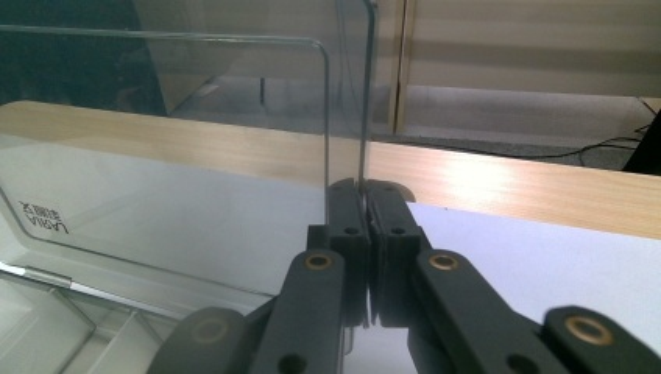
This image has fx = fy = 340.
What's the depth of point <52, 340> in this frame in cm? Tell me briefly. Looks like 16.7 centimeters.
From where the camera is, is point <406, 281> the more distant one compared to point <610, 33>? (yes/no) no
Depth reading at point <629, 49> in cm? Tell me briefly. Estimated at 109.7 centimeters.
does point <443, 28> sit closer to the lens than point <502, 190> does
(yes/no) no
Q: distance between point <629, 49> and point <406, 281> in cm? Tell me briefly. Looks like 147.4 centimeters.
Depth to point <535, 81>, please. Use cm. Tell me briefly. Roughly 123.2 centimeters.
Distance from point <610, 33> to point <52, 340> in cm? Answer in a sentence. It comes to 149.7 centimeters.
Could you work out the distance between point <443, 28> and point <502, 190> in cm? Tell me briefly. 108.1 centimeters or so.
